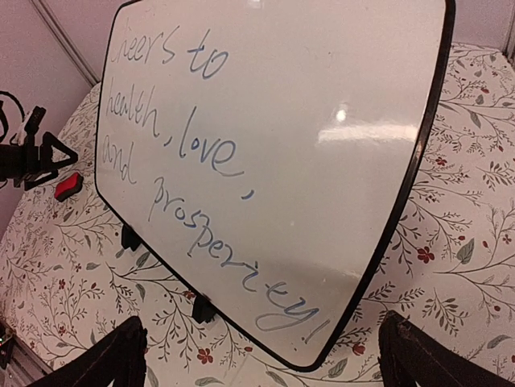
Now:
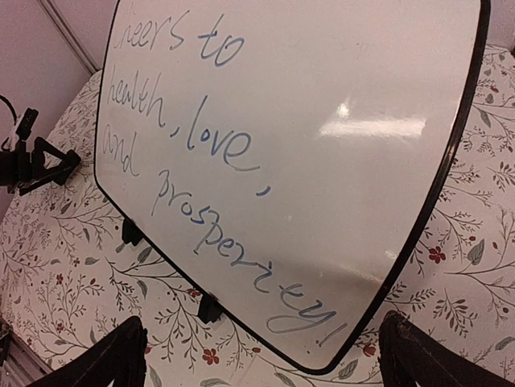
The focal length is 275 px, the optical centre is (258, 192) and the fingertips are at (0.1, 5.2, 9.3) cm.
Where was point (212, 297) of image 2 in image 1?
[205, 297]
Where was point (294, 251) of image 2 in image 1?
[278, 250]
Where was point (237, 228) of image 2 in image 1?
[226, 230]
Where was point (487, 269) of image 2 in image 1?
[477, 268]
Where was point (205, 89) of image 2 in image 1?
[194, 100]
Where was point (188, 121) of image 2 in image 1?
[180, 131]
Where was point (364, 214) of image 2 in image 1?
[340, 213]
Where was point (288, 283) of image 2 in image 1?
[273, 281]
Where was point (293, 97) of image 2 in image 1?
[272, 107]
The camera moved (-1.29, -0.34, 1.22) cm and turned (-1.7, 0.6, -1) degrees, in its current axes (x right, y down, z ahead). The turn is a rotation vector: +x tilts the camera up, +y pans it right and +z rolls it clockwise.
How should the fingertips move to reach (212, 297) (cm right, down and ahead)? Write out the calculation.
Match in image 1: (205, 297)
Lens distortion: too large to triangulate
Depth by eye ≈ 24.0 cm
Right of the camera ≈ -4.3 cm
Down from the camera ≈ 9.7 cm
From the fingertips = (right, down, depth) - fingertips = (-4.3, 9.7, 24.0) - (0.1, 5.2, 9.3) = (-4.4, 4.5, 14.7) cm
Between the fingers? no
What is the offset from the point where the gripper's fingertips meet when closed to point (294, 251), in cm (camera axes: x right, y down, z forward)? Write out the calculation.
Match in image 1: (278, 250)
Lens distortion: small
With the camera's turn undone = (278, 250) rotated by (1.7, -0.6, 1) degrees = (274, 242)
Disparity in x = 274 - 294 = -20 px
Pixels from centre = 274 - 258 = 16 px
Depth = (focal length * move right - pixels from centre * move ahead) / disparity = (275 * (-1.29) - 16 * 1.22) / (-20) = (-354.75 - 19.52) / (-20) = -374.27 / (-20) = 18.7 cm
Right of the camera = (x - centre x) * depth / focal length = (294 - 258) * 18.7 / 275 = 2.4 cm
Down from the camera = (y - centre y) * depth / focal length = (251 - 192) * 18.7 / 275 = 4.0 cm
From the fingertips = (right, down, depth) - fingertips = (2.4, 4.0, 18.7) - (0.1, 5.2, 9.3) = (2.3, -1.2, 9.4) cm
Between the fingers? no
